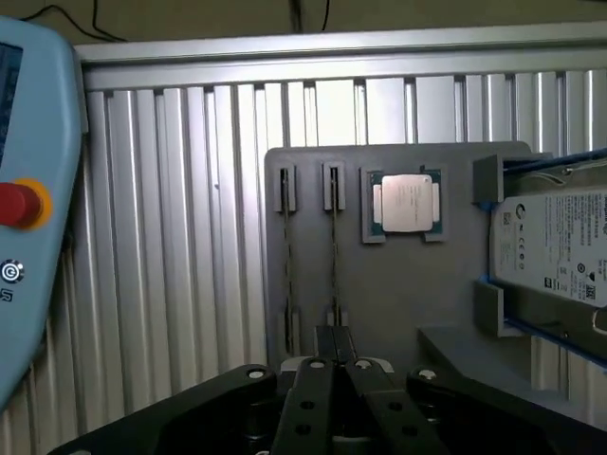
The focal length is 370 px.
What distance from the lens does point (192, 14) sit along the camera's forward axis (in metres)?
1.16

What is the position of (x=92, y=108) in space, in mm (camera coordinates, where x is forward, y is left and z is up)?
(297, 169, 99)

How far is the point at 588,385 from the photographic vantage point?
0.995 feet

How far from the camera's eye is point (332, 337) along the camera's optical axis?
140 millimetres

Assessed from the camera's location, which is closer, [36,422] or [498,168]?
[498,168]

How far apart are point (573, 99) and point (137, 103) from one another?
34.9 centimetres

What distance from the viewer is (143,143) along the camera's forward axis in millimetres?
298

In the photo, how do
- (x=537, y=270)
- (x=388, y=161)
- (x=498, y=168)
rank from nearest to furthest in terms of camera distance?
(x=537, y=270) → (x=498, y=168) → (x=388, y=161)

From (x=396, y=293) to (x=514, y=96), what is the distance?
184mm

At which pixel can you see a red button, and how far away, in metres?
(17,203), 0.243 metres

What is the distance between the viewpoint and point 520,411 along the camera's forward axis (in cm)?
8.5

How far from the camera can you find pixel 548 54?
29.3 cm

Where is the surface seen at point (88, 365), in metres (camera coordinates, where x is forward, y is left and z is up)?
(0.305, 0.177, -0.111)

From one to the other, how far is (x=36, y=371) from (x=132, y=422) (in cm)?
29.9

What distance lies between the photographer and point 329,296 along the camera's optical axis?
0.29 meters

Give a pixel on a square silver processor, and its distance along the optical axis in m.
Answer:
(407, 201), 0.276 m

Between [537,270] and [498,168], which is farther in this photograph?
[498,168]

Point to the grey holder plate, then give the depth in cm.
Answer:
[408,285], 29.2 cm

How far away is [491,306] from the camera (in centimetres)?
26.3

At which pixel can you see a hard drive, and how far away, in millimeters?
(555,246), 212 millimeters

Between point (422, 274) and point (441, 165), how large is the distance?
85 mm
